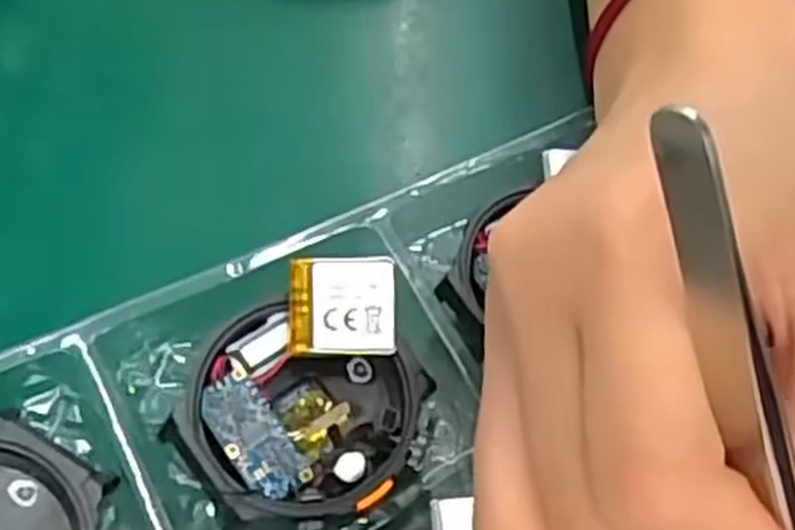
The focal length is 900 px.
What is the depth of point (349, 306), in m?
0.194
